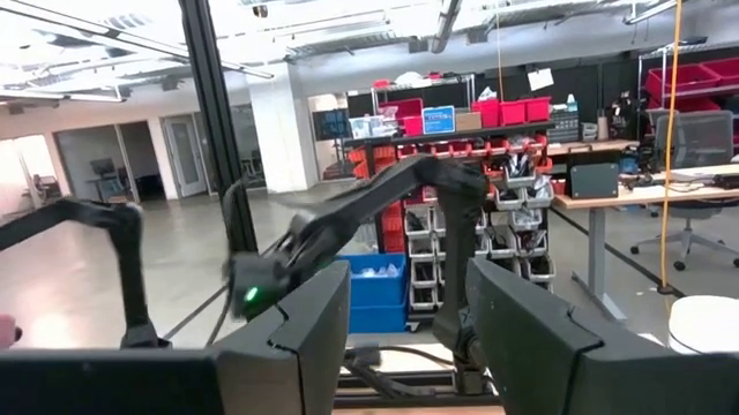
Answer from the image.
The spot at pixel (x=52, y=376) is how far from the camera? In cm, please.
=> 3.4 cm
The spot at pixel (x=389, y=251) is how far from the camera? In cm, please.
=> 282.6 cm
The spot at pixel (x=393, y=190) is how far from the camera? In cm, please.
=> 53.7 cm
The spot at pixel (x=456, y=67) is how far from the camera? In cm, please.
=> 515.6 cm
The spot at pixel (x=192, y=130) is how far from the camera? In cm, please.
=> 554.6 cm
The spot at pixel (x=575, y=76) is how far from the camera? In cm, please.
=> 444.8 cm
